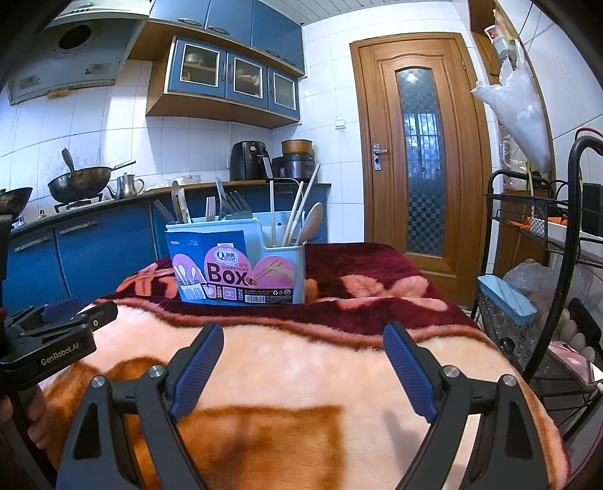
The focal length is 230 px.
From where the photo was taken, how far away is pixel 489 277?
0.422 metres

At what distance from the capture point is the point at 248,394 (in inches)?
5.83

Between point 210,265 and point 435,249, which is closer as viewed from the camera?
point 210,265

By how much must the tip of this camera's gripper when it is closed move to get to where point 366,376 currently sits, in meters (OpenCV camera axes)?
(0.049, 0.053, 0.031)

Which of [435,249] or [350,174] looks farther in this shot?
[350,174]

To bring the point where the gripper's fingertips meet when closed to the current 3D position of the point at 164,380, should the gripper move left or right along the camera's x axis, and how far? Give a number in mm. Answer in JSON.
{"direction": "left", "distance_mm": 50}

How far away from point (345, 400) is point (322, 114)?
1780 millimetres

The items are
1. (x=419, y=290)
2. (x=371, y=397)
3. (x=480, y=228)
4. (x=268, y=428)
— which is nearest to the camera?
(x=268, y=428)

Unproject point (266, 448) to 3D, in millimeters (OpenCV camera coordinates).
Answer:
(-21, 111, 103)

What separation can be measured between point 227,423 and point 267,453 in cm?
3.6

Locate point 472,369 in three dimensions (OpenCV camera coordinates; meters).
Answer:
(0.144, 0.091, 0.140)

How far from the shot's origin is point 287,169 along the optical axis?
1469 millimetres

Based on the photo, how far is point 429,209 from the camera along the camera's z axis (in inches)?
49.81

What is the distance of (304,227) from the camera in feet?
0.826

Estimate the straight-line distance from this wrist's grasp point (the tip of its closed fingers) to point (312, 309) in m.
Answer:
0.141

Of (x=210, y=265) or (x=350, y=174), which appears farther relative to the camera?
(x=350, y=174)

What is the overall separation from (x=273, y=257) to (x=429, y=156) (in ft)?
4.519

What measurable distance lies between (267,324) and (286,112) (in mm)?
1645

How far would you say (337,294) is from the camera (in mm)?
334

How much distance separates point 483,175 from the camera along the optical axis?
0.982m

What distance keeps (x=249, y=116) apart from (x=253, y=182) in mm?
715

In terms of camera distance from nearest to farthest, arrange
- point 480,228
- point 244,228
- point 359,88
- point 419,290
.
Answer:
point 244,228, point 419,290, point 480,228, point 359,88

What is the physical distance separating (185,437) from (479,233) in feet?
5.048

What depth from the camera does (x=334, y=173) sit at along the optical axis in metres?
1.558

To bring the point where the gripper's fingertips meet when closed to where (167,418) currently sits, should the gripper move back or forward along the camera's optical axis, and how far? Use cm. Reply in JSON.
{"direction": "back", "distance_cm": 8.3}

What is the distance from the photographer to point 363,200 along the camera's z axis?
4.938 feet

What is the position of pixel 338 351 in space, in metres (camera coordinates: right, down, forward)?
(0.033, 0.080, 0.193)
